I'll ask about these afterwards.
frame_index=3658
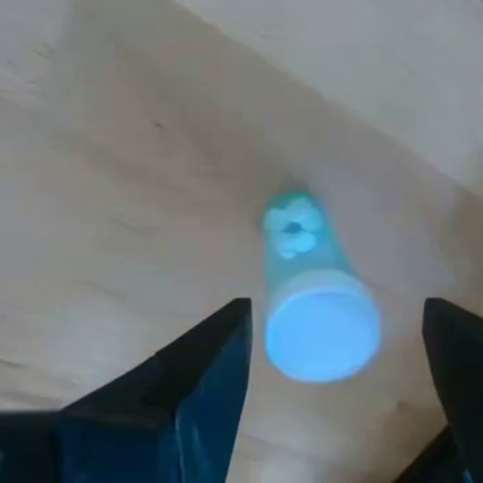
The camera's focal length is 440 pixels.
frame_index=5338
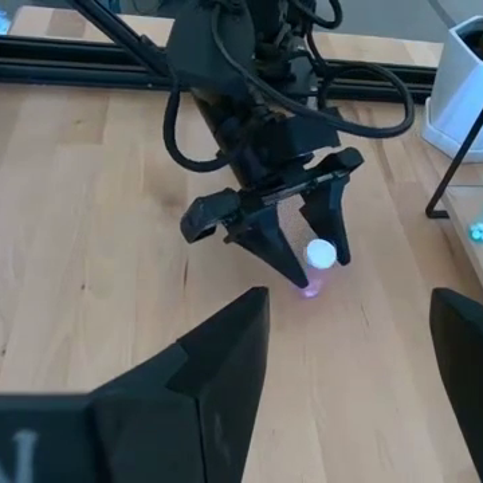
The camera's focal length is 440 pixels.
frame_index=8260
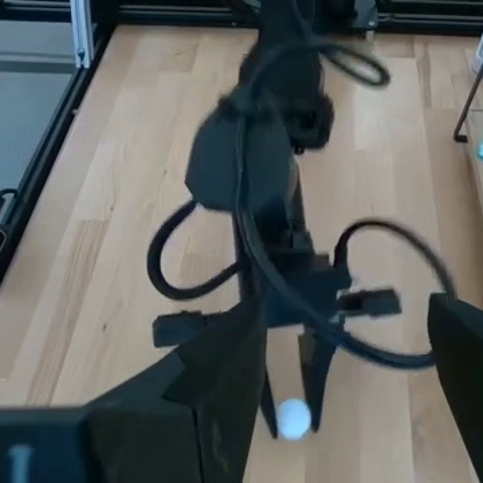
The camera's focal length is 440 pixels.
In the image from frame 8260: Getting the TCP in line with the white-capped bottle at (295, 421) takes 1 inch left and 8 inches down.
